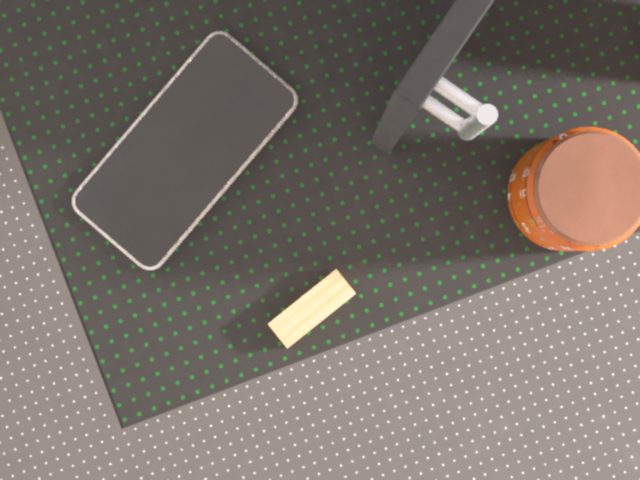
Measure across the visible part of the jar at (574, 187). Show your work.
True span ≈ 7.2 cm
Edge pixels: (574, 129), (574, 250)
Apparent span = 250 − 129 = 121 px
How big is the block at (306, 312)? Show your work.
True span ≈ 5.5 cm
Edge pixels: (278, 335), (345, 281)
Apparent span = √((345 − 278)² + (335 − 281)²) = 86 px
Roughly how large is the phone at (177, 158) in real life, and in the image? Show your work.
True span ≈ 15.1 cm
Edge pixels: (108, 239), (260, 62)
Apparent span = √((260 − 108)² + (239 − 62)²) = 233 px
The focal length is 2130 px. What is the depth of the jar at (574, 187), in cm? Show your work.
Distance = focal length × true span / apparent span = 2130 × 7.2 / 121 = 126.7 cm
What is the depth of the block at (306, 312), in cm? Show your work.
Distance = focal length × true span / apparent span = 2130 × 5.5 / 86 = 136.2 cm
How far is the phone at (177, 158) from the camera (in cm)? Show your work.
Distance = focal length × true span / apparent span = 2130 × 15.1 / 233 = 138.0 cm
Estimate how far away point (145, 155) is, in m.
1.370
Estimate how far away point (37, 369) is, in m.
2.274
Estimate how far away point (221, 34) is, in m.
1.371
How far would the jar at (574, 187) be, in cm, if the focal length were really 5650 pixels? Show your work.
Distance = focal length × true span / apparent span = 5650 × 7.2 / 121 = 336.2 cm
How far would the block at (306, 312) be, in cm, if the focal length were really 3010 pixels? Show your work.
Distance = focal length × true span / apparent span = 3010 × 5.5 / 86 = 192.5 cm
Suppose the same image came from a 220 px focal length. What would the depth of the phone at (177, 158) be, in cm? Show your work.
Distance = focal length × true span / apparent span = 220 × 15.1 / 233 = 14.3 cm
